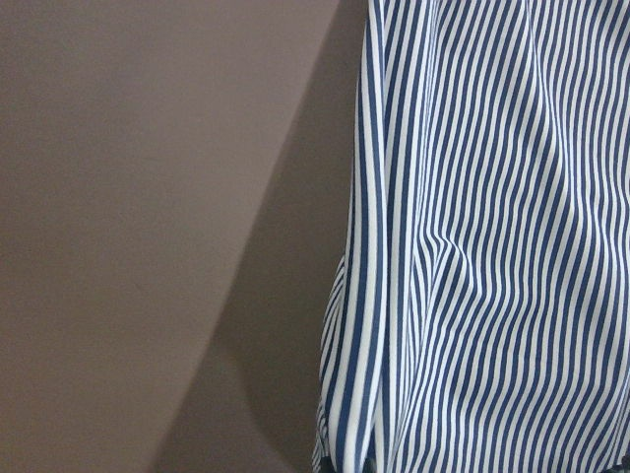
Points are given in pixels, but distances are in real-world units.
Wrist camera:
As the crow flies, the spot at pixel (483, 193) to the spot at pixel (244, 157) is 5.4 in.
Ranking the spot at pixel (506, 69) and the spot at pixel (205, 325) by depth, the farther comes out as the spot at pixel (506, 69).
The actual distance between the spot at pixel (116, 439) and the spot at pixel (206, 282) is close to 3.4 in.
